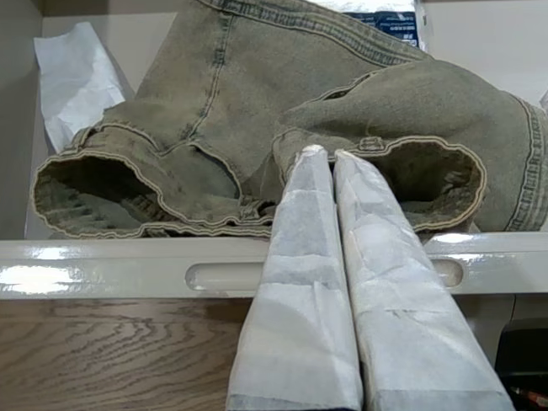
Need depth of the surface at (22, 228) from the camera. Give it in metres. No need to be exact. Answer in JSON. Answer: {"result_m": 0.47}
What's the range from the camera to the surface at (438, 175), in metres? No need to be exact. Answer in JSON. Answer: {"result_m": 0.28}
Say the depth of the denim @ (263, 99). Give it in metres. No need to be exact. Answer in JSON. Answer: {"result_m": 0.45}
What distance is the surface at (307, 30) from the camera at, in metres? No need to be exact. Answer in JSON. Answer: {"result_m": 0.45}
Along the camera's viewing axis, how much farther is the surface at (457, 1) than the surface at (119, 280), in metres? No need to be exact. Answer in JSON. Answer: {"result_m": 0.20}
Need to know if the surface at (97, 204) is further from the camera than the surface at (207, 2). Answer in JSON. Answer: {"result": false}
